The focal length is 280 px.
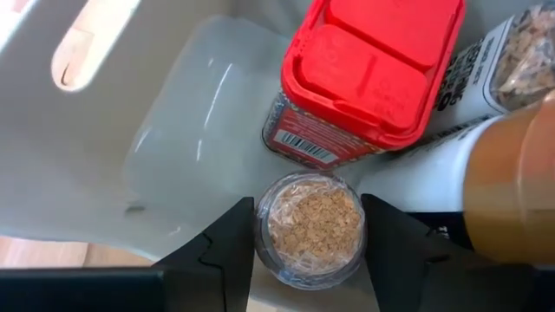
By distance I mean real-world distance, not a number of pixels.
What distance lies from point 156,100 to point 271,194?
3.62 inches

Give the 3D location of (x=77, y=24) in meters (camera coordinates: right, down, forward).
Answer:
(-0.107, -0.071, 0.147)

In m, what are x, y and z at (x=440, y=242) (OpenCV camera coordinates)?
(0.039, 0.020, 0.068)

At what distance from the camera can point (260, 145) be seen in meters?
0.148

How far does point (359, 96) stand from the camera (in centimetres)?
7.5

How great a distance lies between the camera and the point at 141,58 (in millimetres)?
136

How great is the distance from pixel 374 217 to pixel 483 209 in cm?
3.1

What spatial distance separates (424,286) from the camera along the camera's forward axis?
0.062 m

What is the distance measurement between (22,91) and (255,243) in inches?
3.56

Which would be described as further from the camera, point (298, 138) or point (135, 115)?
point (135, 115)

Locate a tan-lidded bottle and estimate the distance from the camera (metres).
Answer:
(512, 191), 0.057 metres

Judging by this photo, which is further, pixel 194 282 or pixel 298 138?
pixel 298 138

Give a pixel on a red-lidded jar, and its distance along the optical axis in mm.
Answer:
(368, 74), 76 mm

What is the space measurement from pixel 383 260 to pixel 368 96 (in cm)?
4.6

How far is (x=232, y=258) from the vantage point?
0.234 ft

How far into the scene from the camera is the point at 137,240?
5.15 inches

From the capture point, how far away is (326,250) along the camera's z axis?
0.083 m

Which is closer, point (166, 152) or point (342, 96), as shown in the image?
point (342, 96)

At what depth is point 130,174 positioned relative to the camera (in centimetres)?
13.7
